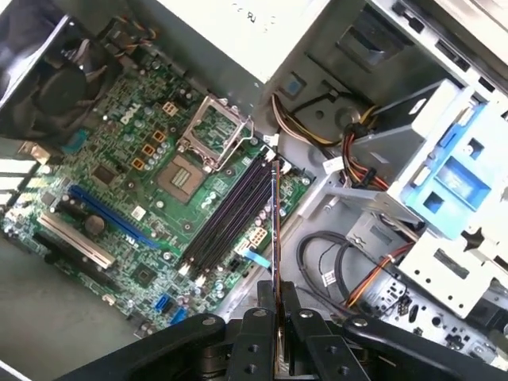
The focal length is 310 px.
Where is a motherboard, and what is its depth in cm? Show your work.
Location: (152, 209)
Opposite edges: (95, 293), (237, 111)
Span in pixels = sqrt((237 - 95)^2 + (293 - 111)^2) = 231 px
True span ≈ 25.1 cm
Distance = focal length * true span / span in pixels = 310 * 25.1 / 231 = 33.7 cm
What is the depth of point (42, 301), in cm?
29.0
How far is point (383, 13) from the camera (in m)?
0.19
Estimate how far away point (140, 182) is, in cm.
33.9
